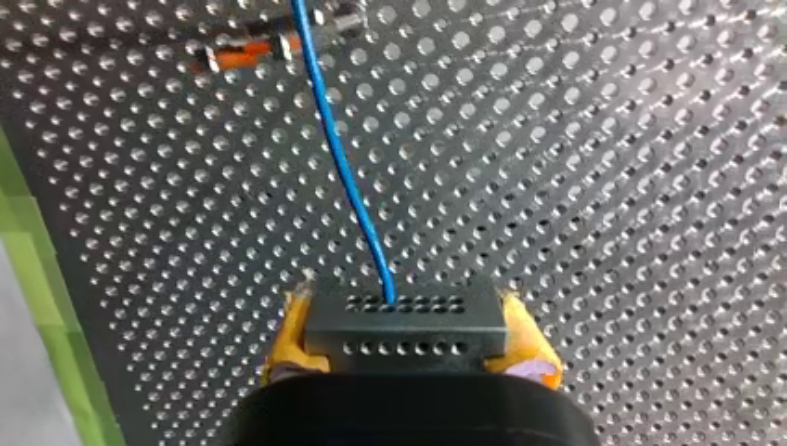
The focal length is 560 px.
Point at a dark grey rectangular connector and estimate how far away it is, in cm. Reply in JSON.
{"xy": [433, 333], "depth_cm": 11.3}
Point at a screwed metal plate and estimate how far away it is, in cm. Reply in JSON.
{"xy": [565, 125], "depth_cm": 33.0}
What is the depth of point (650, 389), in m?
0.398
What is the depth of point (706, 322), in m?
0.372
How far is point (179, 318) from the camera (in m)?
0.428
